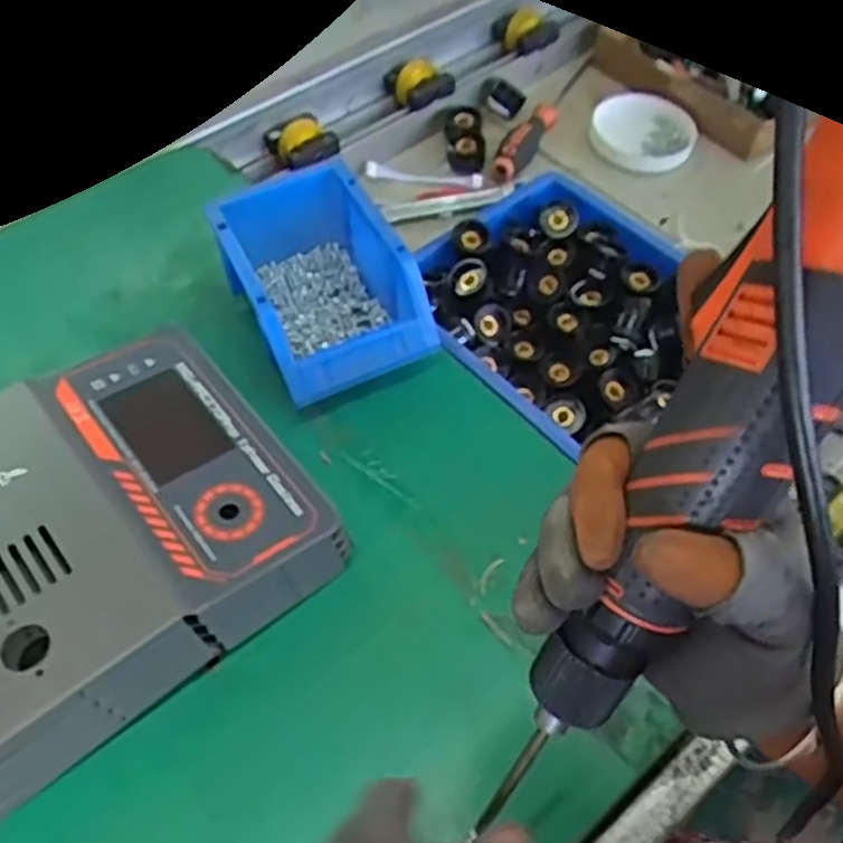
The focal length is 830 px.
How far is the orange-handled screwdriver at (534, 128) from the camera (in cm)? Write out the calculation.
Edges: (588, 56), (503, 183)
Physical size across the line of sight ≈ 15.0 cm
Size in pixels = √((588 − 503)² + (183 − 56)²) = 153 px
Distance from the camera = focal length × physical size ÷ size in pixels = 830 × 15.0 ÷ 153 = 81.4 cm
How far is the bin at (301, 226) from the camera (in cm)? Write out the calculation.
Edges: (282, 176), (367, 381)
Physical size across the line of sight ≈ 15.0 cm
Size in pixels = √((367 − 282)² + (381 − 176)²) = 222 px
Distance from the camera = focal length × physical size ÷ size in pixels = 830 × 15.0 ÷ 222 = 56.1 cm
